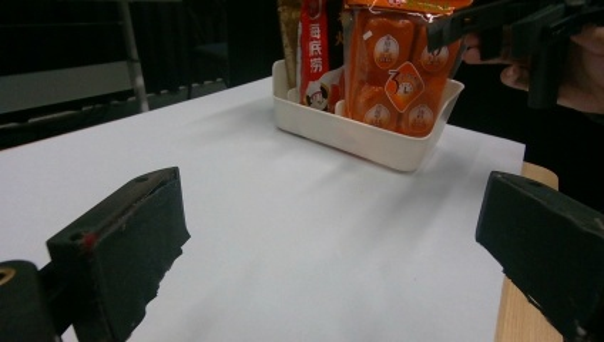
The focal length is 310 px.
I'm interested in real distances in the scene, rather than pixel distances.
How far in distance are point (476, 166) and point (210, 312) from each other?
37.5 cm

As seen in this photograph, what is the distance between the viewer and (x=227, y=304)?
0.695 feet

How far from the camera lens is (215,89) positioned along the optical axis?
2.538 meters

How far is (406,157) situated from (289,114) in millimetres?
165

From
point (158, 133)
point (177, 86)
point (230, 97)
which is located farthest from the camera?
point (177, 86)

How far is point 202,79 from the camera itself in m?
2.564

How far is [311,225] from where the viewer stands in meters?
0.287

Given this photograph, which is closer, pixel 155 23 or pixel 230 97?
pixel 230 97

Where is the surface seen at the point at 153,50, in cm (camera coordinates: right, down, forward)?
(-105.0, -85.2, 216.7)

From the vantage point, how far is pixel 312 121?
411 mm

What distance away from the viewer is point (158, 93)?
2.332m

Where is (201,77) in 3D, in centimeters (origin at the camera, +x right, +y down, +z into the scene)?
(-83.0, -77.4, 254.6)

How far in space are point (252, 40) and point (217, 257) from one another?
4.348 ft

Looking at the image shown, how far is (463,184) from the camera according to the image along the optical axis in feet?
1.209

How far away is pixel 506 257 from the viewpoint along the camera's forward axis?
0.268 feet

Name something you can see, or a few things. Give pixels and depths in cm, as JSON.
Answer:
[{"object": "tray", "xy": [356, 140], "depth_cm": 38.8}]

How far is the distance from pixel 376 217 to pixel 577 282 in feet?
0.798

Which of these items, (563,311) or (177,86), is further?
(177,86)
